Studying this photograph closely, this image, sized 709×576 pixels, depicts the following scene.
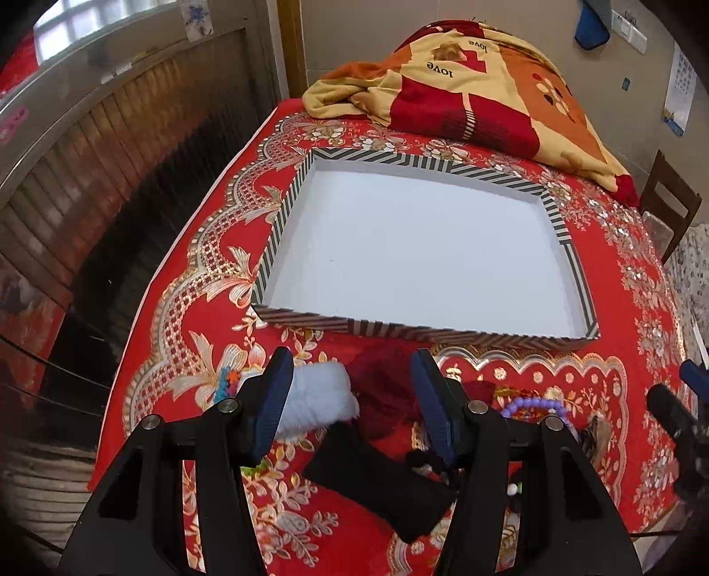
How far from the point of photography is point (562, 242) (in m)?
0.260

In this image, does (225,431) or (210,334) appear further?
(210,334)

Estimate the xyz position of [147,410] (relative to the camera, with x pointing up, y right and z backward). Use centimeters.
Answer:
(-11.6, -19.7, -19.1)

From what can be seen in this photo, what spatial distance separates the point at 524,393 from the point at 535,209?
0.267 meters

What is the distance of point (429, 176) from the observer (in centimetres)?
32.8

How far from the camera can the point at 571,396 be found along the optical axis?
193 millimetres

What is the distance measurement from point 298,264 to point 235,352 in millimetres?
104

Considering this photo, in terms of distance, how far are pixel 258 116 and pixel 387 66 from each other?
1.189ft

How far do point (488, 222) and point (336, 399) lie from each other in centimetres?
26.9

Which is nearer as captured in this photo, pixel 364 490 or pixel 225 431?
pixel 225 431

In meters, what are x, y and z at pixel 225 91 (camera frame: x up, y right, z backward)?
(0.424, -0.267, -0.423)

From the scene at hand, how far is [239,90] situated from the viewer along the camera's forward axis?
46.7 cm

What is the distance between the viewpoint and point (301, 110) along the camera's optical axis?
18.01 inches

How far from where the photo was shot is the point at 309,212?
30.2 cm

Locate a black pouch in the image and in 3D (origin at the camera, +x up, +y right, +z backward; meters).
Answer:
(377, 483), at (-0.131, 0.018, -0.151)

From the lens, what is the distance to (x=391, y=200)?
0.313 metres

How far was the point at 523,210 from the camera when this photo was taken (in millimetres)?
315

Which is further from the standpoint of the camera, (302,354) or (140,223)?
(140,223)

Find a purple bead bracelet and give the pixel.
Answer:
(532, 406)
